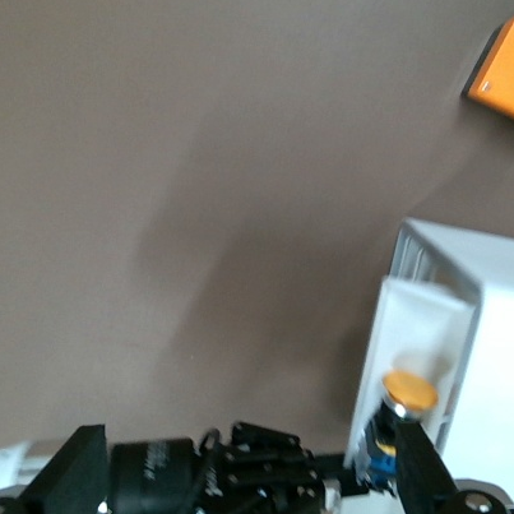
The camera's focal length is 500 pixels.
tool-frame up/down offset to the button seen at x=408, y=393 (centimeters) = down 5.6
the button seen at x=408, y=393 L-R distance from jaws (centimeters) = right 9.8
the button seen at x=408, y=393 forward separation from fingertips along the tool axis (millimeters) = 166
